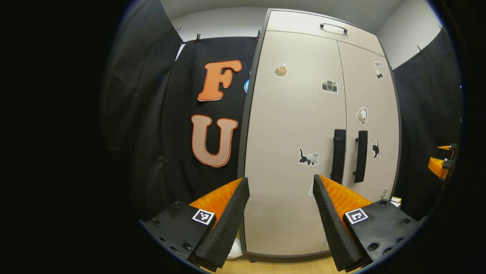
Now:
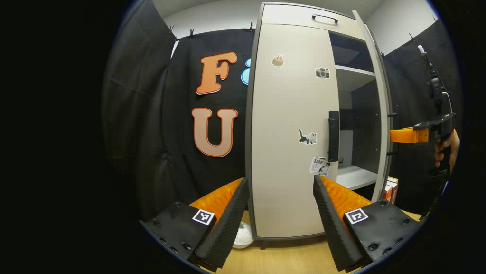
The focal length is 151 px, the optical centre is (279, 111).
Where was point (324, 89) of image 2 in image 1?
[330, 104]
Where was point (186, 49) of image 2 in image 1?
[191, 54]
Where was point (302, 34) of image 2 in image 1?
[309, 43]
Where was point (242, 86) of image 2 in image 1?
[244, 96]
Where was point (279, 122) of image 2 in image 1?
[278, 138]
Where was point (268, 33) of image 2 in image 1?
[272, 40]
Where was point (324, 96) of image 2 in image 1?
[330, 112]
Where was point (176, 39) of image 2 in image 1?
[182, 42]
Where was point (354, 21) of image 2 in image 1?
[364, 31]
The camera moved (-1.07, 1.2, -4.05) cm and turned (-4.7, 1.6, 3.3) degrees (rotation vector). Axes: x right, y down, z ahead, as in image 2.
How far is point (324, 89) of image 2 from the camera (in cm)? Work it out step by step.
Match in image 1: (330, 104)
Lens distortion: small
Corrected for the turn = (330, 104) rotated by (4.7, -1.6, -3.3) degrees = (325, 89)
Shift in x = 325 − 324 = 1 px, too small to triangulate
Depth by eye ≈ 43.8 cm
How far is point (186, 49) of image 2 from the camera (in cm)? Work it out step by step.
Match in image 1: (191, 54)
Lens distortion: too large to triangulate
Depth by eye ≈ 102.9 cm
